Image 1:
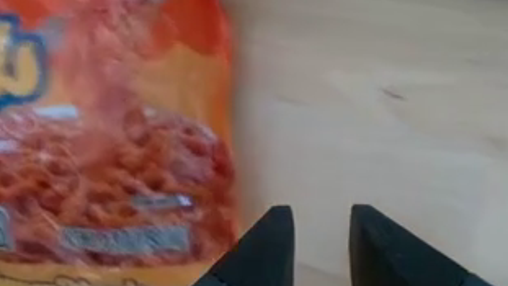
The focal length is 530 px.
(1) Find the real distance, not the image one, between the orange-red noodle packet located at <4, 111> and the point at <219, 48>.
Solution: 63 millimetres
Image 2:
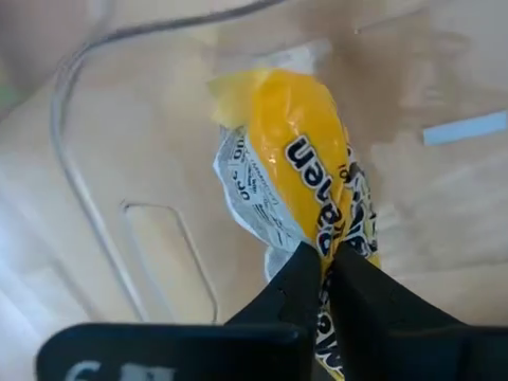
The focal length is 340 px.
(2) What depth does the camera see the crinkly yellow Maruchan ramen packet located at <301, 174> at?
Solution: 98 millimetres
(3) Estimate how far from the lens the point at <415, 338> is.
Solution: 45 millimetres
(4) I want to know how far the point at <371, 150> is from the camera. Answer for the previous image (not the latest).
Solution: 158 millimetres
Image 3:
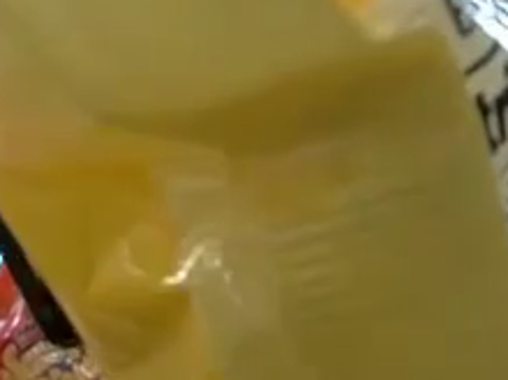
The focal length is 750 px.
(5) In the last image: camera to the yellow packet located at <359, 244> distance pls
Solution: 48 millimetres
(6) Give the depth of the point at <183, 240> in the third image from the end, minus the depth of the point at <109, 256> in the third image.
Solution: 94 millimetres
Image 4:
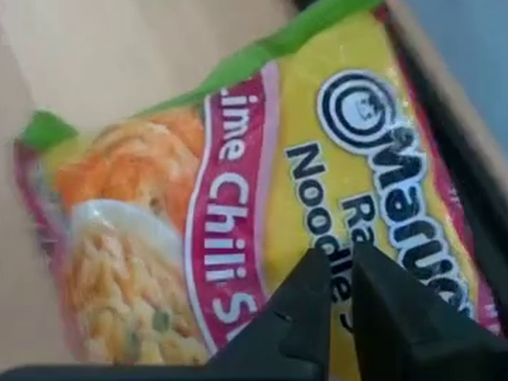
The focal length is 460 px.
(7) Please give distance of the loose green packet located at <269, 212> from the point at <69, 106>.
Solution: 92 millimetres
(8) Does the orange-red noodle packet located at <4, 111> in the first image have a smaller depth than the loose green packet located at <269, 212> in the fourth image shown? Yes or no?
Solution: no
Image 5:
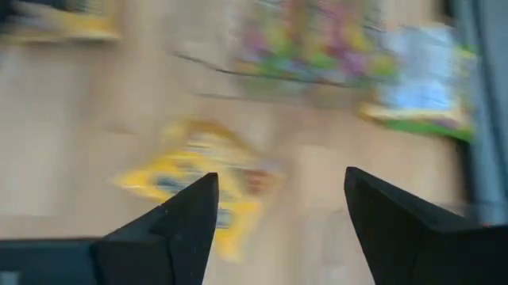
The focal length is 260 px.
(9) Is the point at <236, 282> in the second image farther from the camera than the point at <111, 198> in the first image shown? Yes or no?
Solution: yes
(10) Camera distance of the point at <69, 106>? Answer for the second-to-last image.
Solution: 160 millimetres
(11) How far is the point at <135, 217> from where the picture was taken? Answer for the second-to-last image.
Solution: 108 millimetres
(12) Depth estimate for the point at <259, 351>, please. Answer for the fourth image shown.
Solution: 62 millimetres
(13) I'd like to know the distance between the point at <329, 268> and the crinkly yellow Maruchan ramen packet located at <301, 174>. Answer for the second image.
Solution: 28 millimetres
